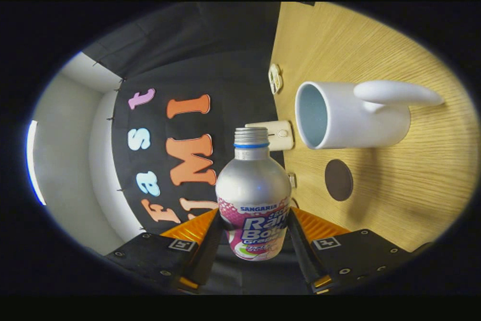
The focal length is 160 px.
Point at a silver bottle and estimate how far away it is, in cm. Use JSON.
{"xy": [253, 185], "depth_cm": 10.3}
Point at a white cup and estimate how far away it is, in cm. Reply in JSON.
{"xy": [332, 127], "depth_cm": 8.4}
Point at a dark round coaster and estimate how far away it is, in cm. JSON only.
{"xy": [338, 176], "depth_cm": 19.9}
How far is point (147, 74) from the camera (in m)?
0.66
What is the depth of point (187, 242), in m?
0.07
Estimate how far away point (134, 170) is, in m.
0.82
